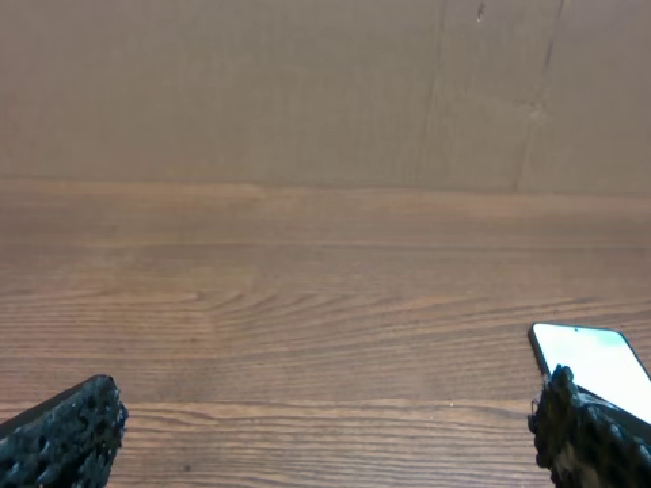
Roughly how far is the point at 383,388 from the point at 73,179 in the actual scene?
=> 0.524 m
how far is the point at 453,86 from the point at 194,243 in real life
=> 0.378 m
hey which is further back, the point at 194,243 or the point at 145,73
=> The point at 145,73
How much farther than the point at 171,355 is the point at 469,54 from the camera?
=> 0.214 m
The point at 145,73 and the point at 171,355: distance?
=> 0.383 m
Camera-to-point at 73,179 range?
=> 0.610 m
How far away from the viewer does the point at 383,388 sit?
=> 0.311 m
Give the depth of the point at 453,86 relative to the camera.
=> 0.564 m
